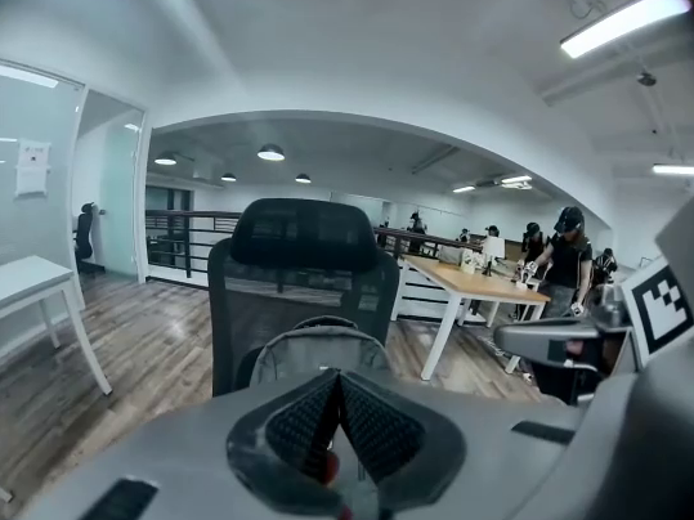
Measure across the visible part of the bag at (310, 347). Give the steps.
Actual size ≈ 25.3 cm
Edge pixels: (260, 353), (378, 341)
Size in pixels = √((378 − 260)² + (353 − 341)²) = 119 px
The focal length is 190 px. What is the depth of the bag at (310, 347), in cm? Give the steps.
Distance = focal length × actual size / size in pixels = 190 × 25.3 / 119 = 40.4 cm
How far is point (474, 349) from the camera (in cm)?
167.9
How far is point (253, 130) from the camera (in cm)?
379.9
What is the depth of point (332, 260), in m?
0.48
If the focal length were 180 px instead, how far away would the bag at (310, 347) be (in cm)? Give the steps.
Distance = focal length × actual size / size in pixels = 180 × 25.3 / 119 = 38.3 cm
